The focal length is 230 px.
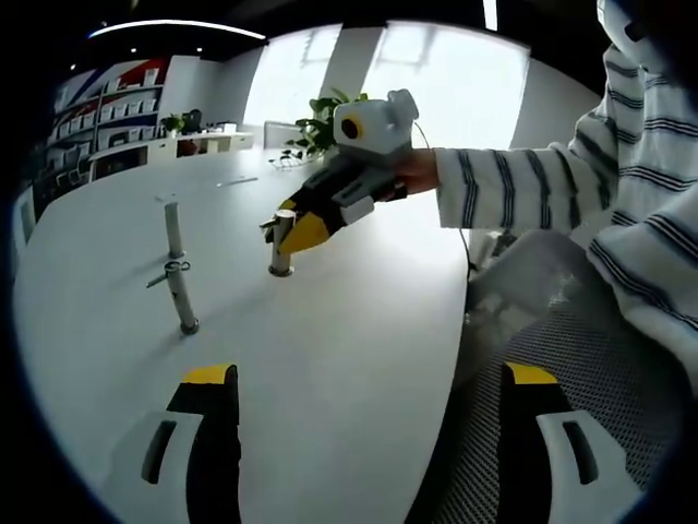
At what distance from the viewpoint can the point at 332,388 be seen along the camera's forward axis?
0.153 metres

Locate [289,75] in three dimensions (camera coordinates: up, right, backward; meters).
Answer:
(3.010, -1.191, -2.561)

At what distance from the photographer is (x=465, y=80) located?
1683 mm

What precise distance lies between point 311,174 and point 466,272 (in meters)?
0.609

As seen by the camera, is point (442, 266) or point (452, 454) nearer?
point (452, 454)

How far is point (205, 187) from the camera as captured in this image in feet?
1.409

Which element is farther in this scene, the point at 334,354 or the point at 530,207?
the point at 530,207

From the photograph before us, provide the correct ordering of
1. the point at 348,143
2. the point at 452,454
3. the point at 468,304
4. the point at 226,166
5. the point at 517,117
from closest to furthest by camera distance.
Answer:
the point at 452,454
the point at 348,143
the point at 468,304
the point at 226,166
the point at 517,117

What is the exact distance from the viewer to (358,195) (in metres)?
0.207

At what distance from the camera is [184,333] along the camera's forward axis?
0.144 m

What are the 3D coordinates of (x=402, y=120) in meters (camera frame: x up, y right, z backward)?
(0.138, 0.035, -0.184)

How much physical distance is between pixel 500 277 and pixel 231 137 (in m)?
3.332

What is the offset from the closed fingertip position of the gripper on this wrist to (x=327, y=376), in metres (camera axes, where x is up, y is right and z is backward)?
(-0.024, -0.032, -0.046)

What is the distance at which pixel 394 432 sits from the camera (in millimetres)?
132

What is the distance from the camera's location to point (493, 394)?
0.164m

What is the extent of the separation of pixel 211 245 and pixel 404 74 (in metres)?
2.805

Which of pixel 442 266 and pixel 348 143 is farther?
pixel 442 266

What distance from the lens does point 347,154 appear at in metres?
0.233

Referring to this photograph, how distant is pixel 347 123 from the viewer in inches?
7.57

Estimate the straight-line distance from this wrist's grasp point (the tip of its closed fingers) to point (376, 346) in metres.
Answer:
0.085

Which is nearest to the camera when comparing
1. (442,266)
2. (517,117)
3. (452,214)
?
(452,214)

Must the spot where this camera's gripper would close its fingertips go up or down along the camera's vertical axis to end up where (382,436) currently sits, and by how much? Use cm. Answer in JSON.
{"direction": "down", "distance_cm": 5.7}

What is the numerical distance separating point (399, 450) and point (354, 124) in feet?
0.881

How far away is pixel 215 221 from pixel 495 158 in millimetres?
409

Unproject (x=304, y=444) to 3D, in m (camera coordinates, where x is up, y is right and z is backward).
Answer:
(-0.111, -0.038, -0.111)

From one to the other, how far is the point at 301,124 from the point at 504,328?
92.1 centimetres

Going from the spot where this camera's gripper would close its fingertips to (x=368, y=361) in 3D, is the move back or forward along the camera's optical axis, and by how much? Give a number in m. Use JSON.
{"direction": "forward", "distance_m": 0.067}
